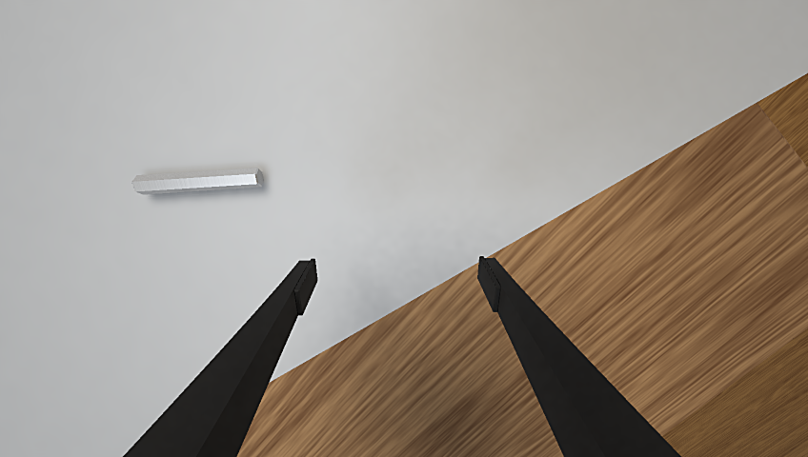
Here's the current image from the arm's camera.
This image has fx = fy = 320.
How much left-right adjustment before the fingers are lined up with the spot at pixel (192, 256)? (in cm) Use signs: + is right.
-8.7

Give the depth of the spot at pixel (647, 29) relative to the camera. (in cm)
11.6

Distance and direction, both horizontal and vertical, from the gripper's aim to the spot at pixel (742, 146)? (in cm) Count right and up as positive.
14.1, 3.0

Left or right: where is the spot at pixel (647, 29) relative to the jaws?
right

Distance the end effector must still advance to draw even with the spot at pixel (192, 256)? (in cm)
4.0

